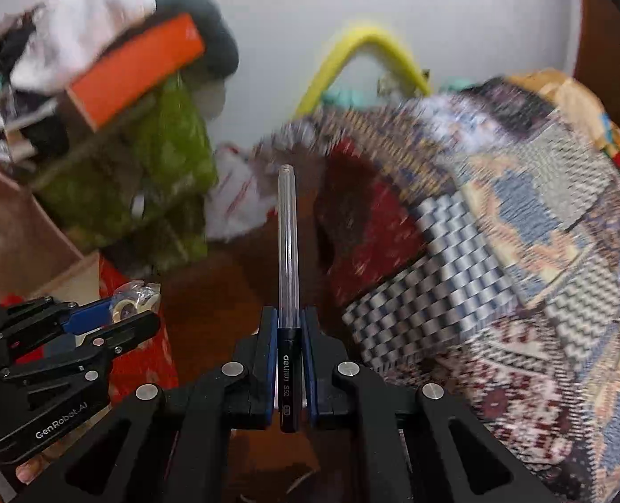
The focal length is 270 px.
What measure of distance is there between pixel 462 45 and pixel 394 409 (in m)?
1.614

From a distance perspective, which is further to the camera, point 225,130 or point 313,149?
point 225,130

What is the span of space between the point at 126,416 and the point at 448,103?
0.630m

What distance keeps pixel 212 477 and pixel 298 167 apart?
479mm

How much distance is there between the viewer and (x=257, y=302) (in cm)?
79.1

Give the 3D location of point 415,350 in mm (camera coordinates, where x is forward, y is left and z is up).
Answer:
(290, -125, -115)

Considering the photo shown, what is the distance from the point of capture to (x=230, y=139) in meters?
0.989

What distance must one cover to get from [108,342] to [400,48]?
1.283 m

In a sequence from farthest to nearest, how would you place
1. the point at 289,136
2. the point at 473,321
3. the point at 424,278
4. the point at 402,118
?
the point at 289,136
the point at 402,118
the point at 424,278
the point at 473,321

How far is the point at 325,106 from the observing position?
834 mm

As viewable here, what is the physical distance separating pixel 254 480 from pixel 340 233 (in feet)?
2.094

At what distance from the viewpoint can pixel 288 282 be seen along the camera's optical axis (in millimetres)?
119

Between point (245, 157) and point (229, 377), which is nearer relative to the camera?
point (229, 377)

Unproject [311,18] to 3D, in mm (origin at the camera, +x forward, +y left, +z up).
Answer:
(711, -30, 827)

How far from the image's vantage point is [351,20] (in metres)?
0.753

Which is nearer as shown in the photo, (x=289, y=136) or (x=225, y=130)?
(x=289, y=136)

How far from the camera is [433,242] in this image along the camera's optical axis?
271 millimetres

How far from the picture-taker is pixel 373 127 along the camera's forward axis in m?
0.406

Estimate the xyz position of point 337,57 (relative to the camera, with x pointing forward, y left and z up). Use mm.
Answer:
(836, -123, 725)

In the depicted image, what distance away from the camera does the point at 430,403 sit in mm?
62

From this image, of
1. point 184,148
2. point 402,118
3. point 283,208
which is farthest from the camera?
point 184,148

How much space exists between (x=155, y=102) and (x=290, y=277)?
1.586 feet

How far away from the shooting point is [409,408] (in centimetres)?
6.5
